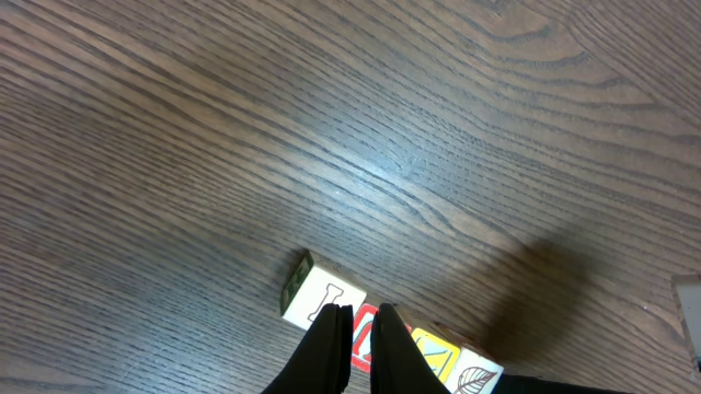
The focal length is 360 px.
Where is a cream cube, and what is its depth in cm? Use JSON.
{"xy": [320, 286], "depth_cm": 16.3}
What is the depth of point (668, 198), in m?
0.24
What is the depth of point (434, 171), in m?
0.20
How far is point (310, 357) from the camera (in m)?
0.07
